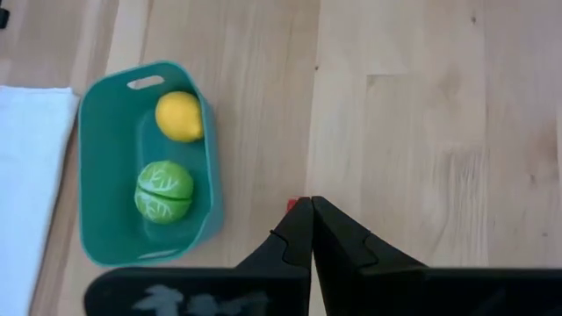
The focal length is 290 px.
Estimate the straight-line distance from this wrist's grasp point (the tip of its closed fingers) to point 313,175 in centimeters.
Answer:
14.0

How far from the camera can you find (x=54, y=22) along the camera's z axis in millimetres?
342

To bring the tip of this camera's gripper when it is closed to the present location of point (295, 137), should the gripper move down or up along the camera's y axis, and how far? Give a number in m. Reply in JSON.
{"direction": "up", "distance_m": 0.039}

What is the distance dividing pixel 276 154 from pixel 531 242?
0.205m

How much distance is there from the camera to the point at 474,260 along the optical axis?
8.33 inches

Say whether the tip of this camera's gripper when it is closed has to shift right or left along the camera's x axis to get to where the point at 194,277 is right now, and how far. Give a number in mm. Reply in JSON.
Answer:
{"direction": "left", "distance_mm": 21}

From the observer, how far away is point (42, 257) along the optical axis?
0.287m

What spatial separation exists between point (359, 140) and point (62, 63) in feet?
1.135

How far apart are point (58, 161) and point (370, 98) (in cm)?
31.9

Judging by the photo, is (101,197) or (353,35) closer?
(101,197)

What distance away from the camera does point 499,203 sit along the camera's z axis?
0.214 metres

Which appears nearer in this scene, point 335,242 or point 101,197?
point 335,242

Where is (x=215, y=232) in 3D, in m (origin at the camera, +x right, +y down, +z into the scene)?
(-0.058, 0.062, 0.245)

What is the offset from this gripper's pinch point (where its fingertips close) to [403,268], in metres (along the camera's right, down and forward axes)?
(0.013, 0.003, -0.054)

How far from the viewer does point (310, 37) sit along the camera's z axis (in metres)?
0.269

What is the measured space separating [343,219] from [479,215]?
190 mm

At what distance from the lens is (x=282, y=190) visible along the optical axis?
251 mm

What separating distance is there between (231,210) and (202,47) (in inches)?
6.63

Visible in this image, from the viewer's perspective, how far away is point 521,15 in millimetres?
233

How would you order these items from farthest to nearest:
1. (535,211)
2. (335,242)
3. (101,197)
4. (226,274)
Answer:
(101,197) > (535,211) > (335,242) > (226,274)

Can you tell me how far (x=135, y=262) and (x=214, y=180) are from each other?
8.4 cm

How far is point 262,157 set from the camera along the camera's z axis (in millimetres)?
259

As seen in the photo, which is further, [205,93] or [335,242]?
[205,93]

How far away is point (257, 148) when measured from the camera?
0.858 feet

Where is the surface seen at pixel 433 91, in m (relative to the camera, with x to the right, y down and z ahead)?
(0.127, -0.057, 0.238)

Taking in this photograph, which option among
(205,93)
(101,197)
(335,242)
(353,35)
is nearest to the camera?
(335,242)

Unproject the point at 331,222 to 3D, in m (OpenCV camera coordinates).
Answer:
(0.014, 0.018, 0.080)
